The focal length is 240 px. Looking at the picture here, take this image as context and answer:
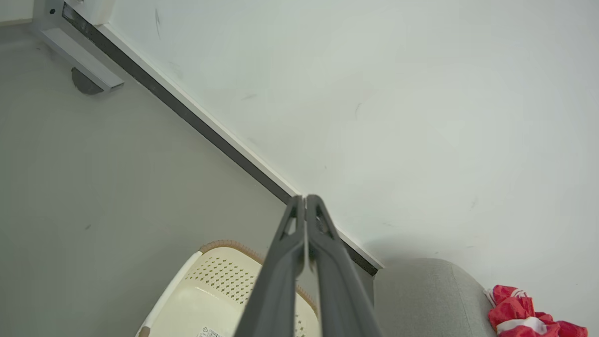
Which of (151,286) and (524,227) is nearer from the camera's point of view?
(151,286)

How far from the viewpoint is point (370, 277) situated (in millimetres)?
875

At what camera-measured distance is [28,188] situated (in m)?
0.381

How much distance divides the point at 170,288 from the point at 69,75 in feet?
1.858

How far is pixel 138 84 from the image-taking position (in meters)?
0.658

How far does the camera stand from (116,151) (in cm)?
52.1

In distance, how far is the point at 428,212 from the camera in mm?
717

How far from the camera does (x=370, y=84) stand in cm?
56.1

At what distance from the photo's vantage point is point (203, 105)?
675 millimetres

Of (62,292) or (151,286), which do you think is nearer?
(62,292)

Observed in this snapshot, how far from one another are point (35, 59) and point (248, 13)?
1.540ft

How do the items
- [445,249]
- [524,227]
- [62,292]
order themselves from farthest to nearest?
1. [445,249]
2. [524,227]
3. [62,292]

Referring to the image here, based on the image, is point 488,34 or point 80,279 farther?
point 488,34

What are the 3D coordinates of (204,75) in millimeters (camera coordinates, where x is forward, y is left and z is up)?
(628, 243, 236)

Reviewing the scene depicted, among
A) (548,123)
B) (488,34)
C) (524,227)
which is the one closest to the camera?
(488,34)

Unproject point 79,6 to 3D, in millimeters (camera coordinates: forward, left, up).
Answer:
(542, 501, 371)

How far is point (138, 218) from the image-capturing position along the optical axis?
1.558ft

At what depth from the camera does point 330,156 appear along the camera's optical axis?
2.236 ft

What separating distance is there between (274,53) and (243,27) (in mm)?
85

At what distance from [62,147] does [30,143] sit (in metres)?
0.045

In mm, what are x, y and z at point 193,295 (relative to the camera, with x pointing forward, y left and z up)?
(458, 208, -250)

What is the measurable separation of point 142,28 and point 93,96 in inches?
7.98

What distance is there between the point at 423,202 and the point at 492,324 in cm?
32.7
